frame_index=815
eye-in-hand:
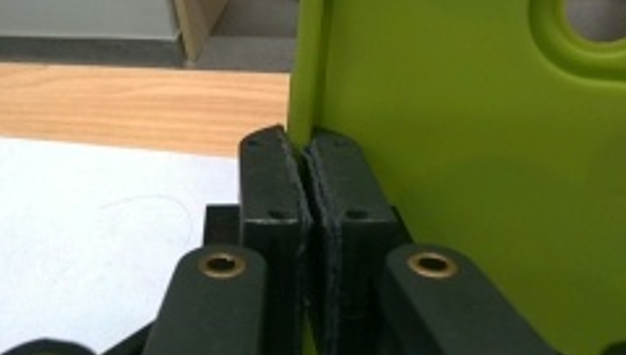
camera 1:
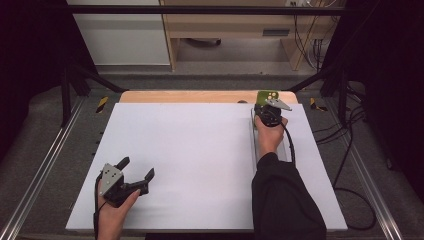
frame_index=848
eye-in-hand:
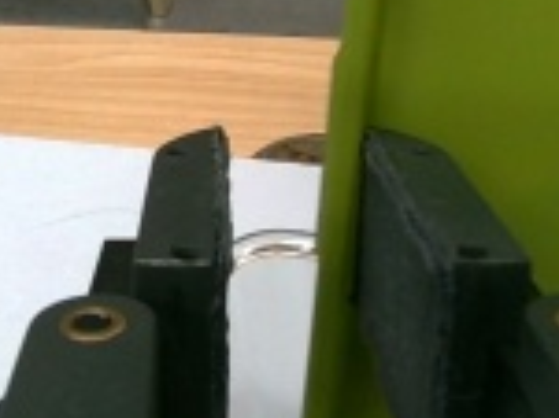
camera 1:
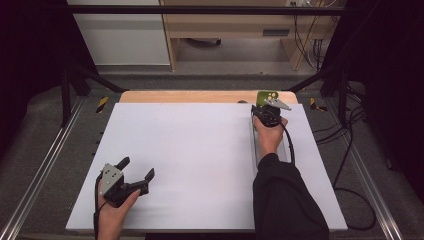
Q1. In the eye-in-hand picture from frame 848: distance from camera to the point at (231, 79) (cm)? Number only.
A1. 30.8

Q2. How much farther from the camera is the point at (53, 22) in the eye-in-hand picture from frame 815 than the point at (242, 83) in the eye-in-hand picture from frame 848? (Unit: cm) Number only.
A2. 112.2

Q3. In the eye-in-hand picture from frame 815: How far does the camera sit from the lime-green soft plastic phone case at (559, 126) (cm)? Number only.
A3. 10.6

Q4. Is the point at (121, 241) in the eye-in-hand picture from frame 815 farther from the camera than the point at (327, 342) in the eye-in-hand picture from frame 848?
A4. yes

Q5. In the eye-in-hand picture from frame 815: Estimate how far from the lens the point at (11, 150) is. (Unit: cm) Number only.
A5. 25.3

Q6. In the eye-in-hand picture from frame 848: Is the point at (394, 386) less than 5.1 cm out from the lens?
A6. no

